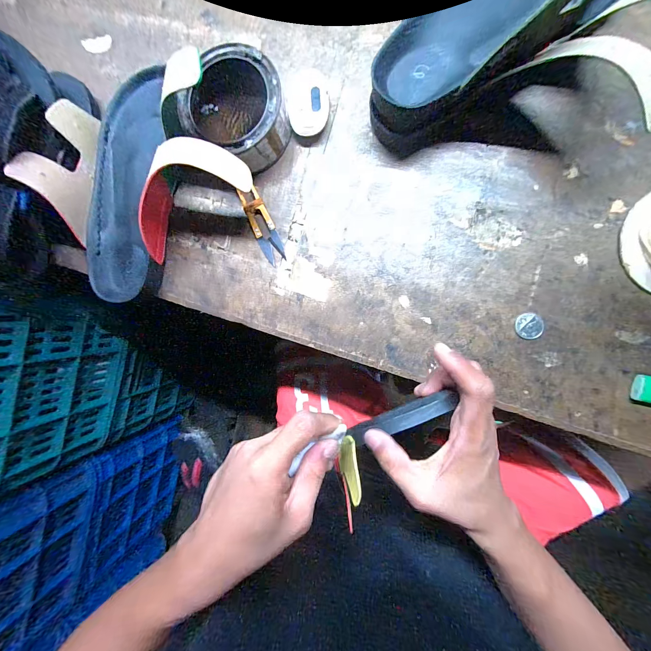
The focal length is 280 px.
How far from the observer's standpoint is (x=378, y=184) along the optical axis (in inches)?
11.50

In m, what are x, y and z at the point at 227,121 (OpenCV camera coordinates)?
(-0.103, -0.216, 0.297)

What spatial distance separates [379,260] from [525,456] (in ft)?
1.21

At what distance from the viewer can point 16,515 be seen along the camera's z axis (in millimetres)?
458

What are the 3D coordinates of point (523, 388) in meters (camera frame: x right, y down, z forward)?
(0.191, 0.061, 0.271)

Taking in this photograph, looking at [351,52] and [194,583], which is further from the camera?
[351,52]

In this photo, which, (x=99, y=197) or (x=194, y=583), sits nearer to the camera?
(x=194, y=583)

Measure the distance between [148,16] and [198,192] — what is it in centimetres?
20.9

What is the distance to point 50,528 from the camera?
521 millimetres

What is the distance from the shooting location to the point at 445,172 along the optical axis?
0.28 m

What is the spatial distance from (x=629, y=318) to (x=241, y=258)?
0.38 metres

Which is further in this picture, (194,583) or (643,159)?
(643,159)

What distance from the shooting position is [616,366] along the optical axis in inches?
10.17

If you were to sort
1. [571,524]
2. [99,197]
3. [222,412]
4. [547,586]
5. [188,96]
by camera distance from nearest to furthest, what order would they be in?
[547,586]
[188,96]
[99,197]
[571,524]
[222,412]

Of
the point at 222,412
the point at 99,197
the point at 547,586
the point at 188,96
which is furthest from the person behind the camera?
the point at 222,412

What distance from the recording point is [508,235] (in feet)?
0.90

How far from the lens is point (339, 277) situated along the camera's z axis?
300 mm

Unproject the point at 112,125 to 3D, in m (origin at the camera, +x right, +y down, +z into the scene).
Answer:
(-0.242, -0.227, 0.319)

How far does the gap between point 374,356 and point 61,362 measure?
531 millimetres

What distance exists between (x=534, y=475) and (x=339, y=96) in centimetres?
54.5

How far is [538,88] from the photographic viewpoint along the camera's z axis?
0.876ft

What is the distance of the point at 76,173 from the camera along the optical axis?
30.1cm

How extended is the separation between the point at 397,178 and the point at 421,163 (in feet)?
0.09
